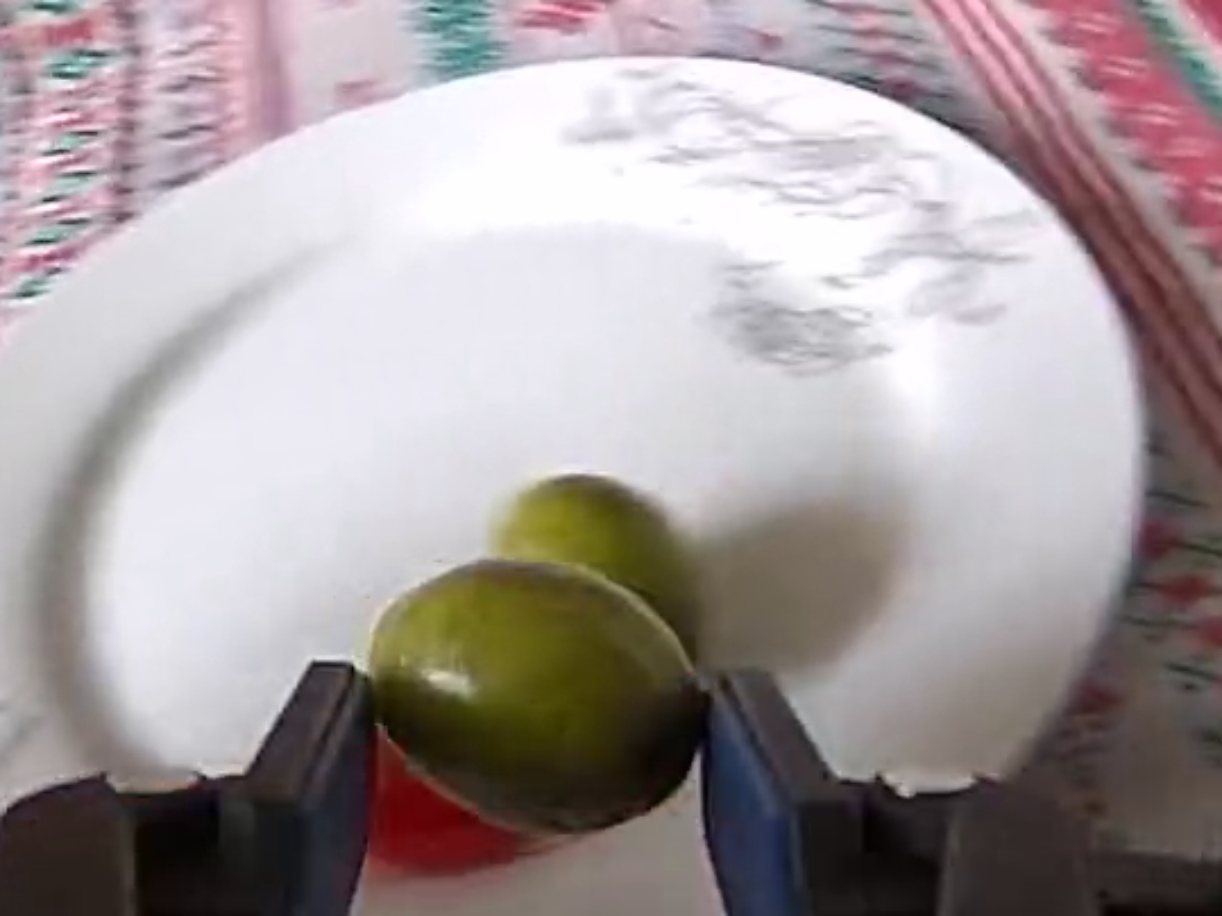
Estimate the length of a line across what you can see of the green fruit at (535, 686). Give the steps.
Actual size ≈ 2.3 cm
Edges: (535, 563), (535, 833)
Apparent size = 833 - 563 = 270 px
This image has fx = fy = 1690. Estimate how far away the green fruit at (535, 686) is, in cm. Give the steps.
Distance = focal length · actual size / apparent size = 1690 · 2.3 / 270 = 14.4 cm
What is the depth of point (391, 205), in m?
0.322
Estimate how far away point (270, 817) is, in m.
0.105
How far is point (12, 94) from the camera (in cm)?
40.6
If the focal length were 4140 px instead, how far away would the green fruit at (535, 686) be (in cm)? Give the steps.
Distance = focal length · actual size / apparent size = 4140 · 2.3 / 270 = 35.3 cm
